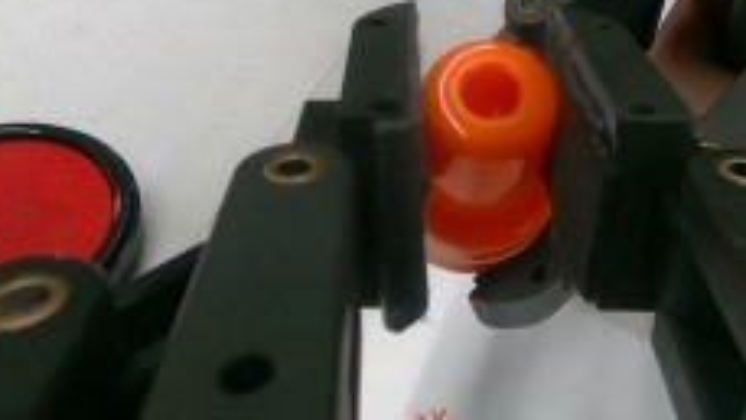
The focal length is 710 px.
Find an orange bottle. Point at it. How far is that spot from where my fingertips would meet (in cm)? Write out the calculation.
Where the fingertips would meet: pixel (464, 103), depth ≈ 10.8 cm
Orange bottle: pixel (487, 86), depth ≈ 10.0 cm
Ahead = object depth - fingertip depth = 10.0 - 10.8 = -0.8 cm
Right of the fingertips ≈ 0.3 cm
Down from the fingertips ≈ -0.2 cm
Distance = √(ahead² + right² + down²) = √((-0.8)² + 0.3² + (-0.2)²) = 0.9 cm
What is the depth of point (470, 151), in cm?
9.6
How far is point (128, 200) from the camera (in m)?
0.20
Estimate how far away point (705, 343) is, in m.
0.08
